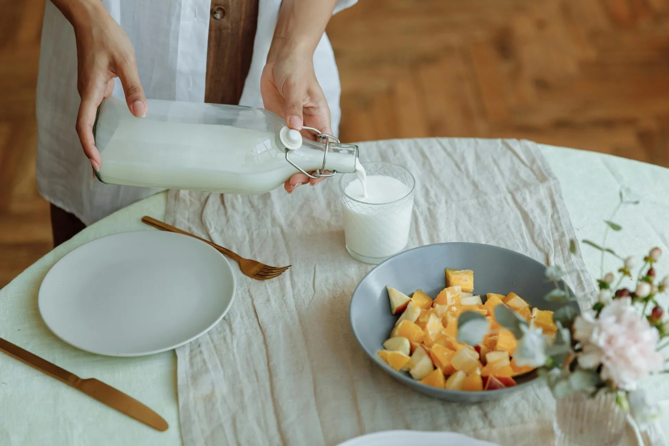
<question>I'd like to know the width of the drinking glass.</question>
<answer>around 7.8 centimetres</answer>
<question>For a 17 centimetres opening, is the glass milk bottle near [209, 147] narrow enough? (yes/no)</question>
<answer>yes</answer>
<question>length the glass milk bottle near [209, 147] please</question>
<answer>around 27.0 centimetres</answer>
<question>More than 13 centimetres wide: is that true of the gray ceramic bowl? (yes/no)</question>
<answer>yes</answer>
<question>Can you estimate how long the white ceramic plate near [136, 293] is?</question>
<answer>around 21.3 centimetres</answer>
